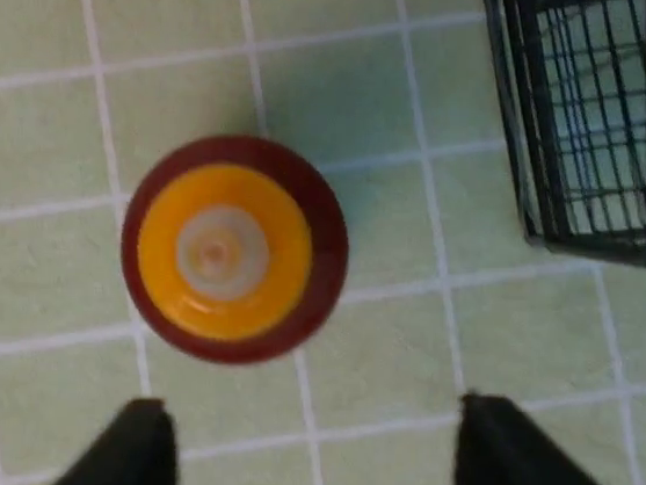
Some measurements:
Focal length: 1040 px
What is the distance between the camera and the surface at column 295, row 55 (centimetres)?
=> 31.9 centimetres
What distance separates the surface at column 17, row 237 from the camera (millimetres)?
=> 316 millimetres
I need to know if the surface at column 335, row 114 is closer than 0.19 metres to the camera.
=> nope
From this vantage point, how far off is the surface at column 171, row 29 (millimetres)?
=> 318 millimetres
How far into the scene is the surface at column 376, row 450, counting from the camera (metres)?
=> 0.320 metres
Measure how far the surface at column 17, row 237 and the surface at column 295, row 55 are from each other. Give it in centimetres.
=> 10.1 centimetres
